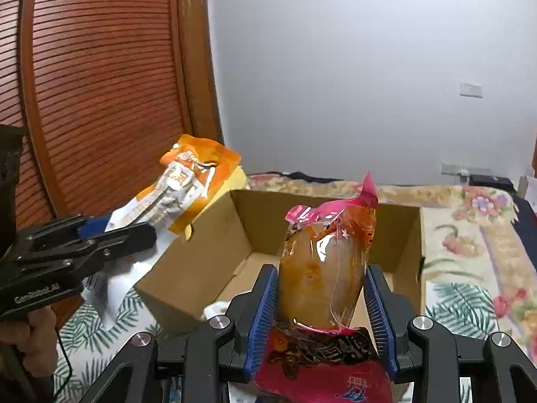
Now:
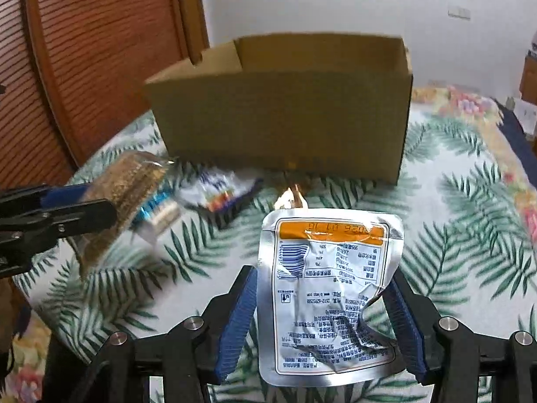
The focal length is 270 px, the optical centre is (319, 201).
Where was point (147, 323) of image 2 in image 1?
out of view
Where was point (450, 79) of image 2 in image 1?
[463, 161]
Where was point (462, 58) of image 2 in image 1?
[474, 139]
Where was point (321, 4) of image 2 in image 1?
[332, 88]
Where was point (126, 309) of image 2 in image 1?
out of view
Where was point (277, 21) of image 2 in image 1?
[288, 105]
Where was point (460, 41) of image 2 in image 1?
[472, 121]
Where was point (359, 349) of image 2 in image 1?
moved
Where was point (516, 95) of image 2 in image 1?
[529, 173]
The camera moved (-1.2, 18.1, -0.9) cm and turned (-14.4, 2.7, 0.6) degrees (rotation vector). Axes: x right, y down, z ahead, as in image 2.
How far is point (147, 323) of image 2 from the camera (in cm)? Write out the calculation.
In image 1: out of view, so can't triangulate
Depth by eye ≈ 17.3 cm
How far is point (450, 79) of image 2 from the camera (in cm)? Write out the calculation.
In image 1: (463, 161)
Lens distortion: too large to triangulate
Depth by eye ≈ 175.4 cm
